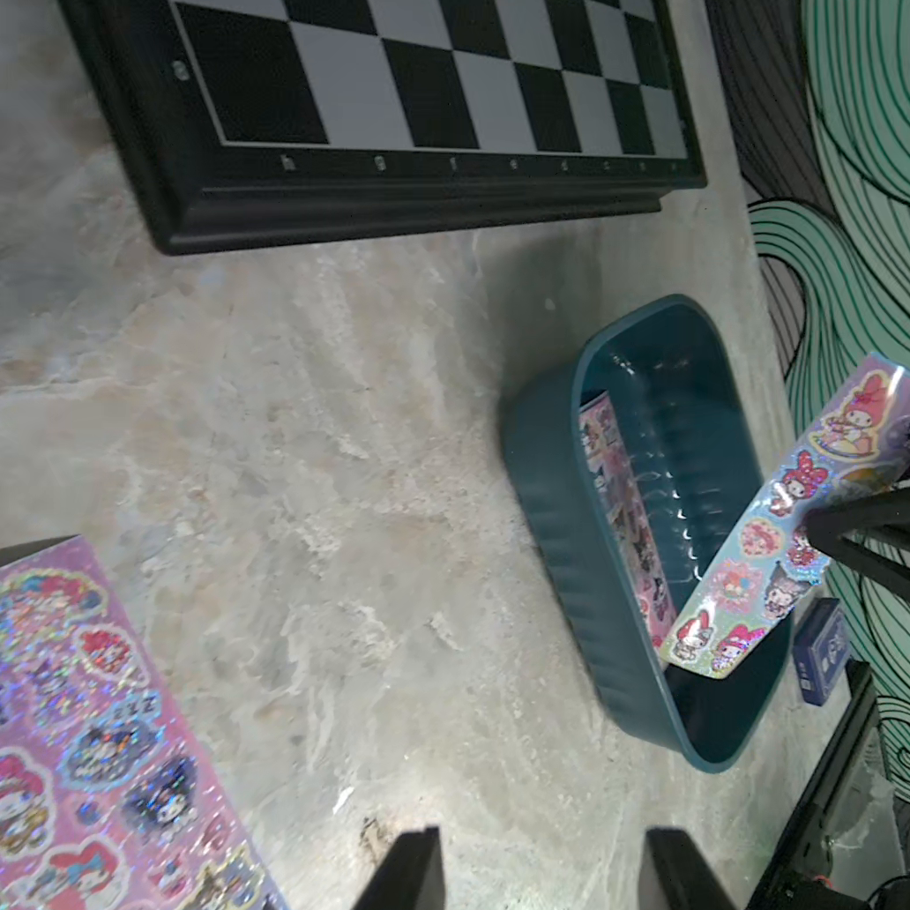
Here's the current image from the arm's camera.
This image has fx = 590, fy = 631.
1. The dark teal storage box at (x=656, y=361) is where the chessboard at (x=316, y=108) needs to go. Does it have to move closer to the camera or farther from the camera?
farther
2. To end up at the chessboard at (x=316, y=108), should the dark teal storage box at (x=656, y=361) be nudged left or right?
left
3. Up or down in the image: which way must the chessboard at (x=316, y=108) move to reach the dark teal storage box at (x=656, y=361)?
down
